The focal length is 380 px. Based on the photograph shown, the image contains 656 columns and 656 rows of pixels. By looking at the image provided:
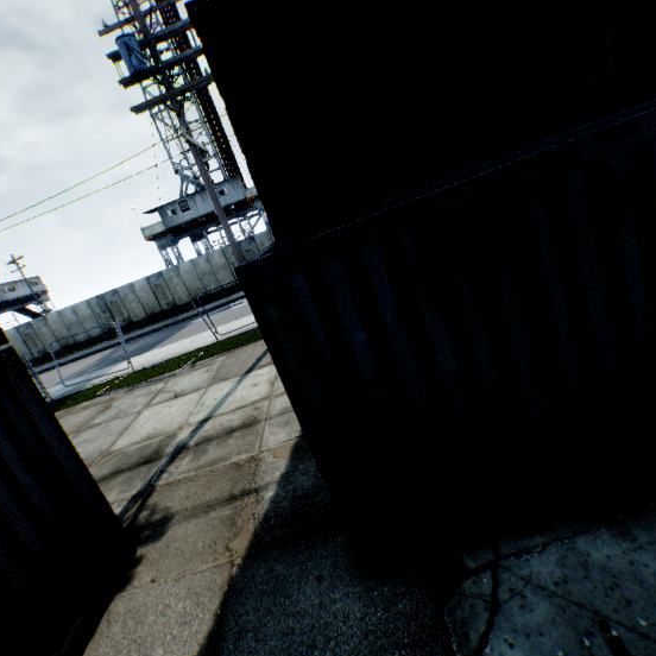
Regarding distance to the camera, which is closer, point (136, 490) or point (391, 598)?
point (391, 598)

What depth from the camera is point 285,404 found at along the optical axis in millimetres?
7463

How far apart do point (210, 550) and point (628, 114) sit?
7.35 m

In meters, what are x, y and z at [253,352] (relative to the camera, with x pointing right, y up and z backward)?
(-2.31, -0.75, -11.65)

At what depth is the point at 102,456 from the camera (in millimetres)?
8134

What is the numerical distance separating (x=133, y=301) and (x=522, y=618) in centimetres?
2993

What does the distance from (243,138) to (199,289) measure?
24432mm

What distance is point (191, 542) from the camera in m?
4.72

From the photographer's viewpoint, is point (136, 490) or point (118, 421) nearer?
point (136, 490)

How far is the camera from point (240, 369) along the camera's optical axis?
10.6 metres

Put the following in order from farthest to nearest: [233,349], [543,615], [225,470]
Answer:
[233,349] > [225,470] > [543,615]

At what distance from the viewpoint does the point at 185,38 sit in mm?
32391

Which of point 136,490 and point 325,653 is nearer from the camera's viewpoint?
point 325,653

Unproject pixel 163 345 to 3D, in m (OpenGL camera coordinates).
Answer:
(-8.59, -0.90, -19.44)

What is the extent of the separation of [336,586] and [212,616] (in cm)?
127

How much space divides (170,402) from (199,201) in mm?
23582

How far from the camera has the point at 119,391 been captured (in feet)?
42.3

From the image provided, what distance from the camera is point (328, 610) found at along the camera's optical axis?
3.36 metres

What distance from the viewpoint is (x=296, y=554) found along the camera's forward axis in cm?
403

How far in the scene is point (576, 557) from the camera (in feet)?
10.2

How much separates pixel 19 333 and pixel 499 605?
35452 millimetres

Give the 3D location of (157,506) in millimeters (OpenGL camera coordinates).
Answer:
(-2586, -2705, -5681)

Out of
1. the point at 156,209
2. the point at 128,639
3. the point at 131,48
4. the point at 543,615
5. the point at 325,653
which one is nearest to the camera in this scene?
the point at 543,615
